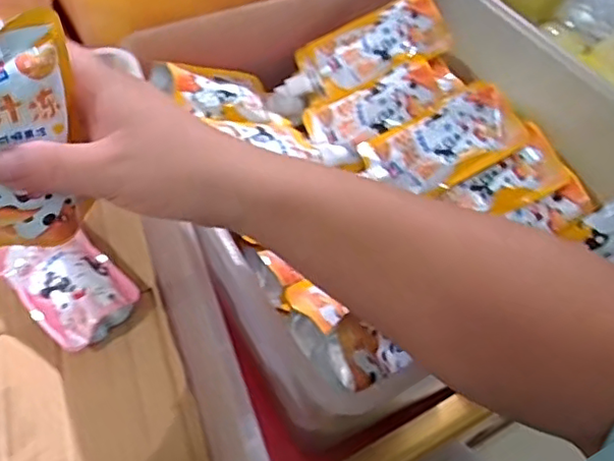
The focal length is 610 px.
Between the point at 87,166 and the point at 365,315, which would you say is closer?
the point at 87,166

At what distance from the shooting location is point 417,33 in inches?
18.30

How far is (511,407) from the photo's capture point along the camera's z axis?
0.28m

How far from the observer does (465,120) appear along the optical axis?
0.42 m

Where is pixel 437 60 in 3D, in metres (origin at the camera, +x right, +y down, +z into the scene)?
(0.099, -0.130, 0.467)

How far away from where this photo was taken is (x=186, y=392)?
374 millimetres

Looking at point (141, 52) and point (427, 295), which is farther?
point (141, 52)

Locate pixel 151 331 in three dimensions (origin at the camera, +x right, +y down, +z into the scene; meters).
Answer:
(-0.104, 0.067, 0.406)

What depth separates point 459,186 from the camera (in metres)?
0.43

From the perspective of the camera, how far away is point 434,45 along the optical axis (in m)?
0.47

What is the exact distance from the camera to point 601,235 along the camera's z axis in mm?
384

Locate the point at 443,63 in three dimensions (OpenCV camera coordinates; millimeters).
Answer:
(105, -130, 474)

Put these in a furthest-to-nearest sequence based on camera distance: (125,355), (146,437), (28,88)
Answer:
(125,355)
(146,437)
(28,88)

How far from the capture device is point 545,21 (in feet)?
2.03

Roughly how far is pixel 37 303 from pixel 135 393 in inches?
3.56

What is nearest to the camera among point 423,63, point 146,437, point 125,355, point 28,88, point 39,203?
point 28,88

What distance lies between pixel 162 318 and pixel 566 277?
0.25 meters

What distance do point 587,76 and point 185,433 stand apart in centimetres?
35.8

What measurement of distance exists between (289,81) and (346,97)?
0.168 ft

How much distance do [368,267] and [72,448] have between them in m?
0.22

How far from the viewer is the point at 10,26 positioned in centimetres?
21.1

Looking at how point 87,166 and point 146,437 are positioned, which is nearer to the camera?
point 87,166

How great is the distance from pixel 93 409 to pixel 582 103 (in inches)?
15.55
